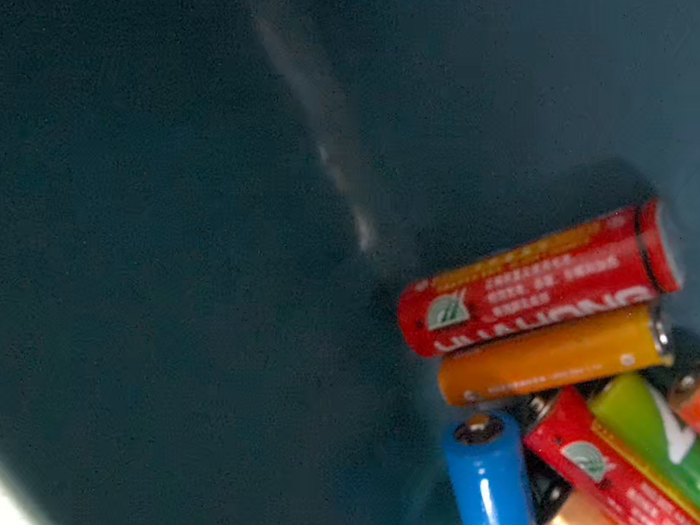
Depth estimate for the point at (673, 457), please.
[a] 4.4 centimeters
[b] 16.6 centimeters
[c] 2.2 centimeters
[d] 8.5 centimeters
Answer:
d
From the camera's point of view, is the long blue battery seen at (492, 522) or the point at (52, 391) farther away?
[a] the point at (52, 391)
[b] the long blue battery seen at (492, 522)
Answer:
b
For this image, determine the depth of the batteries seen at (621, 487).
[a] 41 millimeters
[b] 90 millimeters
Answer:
b
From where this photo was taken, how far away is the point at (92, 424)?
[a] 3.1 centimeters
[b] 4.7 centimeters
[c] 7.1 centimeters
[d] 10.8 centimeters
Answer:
c
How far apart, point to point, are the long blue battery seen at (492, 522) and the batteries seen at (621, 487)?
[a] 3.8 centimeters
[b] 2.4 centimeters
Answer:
b
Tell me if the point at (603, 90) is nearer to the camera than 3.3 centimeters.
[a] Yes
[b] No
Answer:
b
